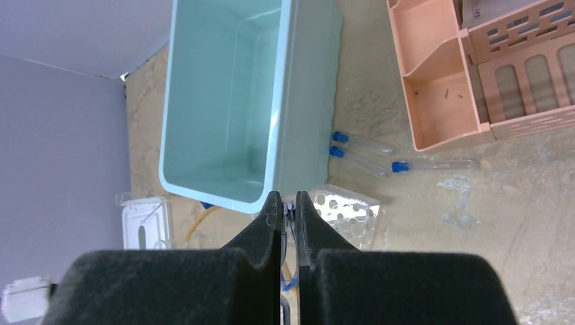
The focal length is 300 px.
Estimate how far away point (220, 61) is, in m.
0.454
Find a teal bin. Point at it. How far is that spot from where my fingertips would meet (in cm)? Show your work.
Where the fingertips would meet: at (289, 197), depth ≈ 15.0 cm
Teal bin: at (254, 47), depth ≈ 49.2 cm
Forward = object depth - fingertip depth = 49.2 - 15.0 = 34.2 cm
Right of the fingertips ≈ -6.3 cm
Down from the fingertips ≈ -21.6 cm
Total distance = √(forward² + right² + down²) = √(34.2² + (-6.3)² + (-21.6)²) = 40.9 cm
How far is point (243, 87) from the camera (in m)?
0.490
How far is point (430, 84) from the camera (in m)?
0.332
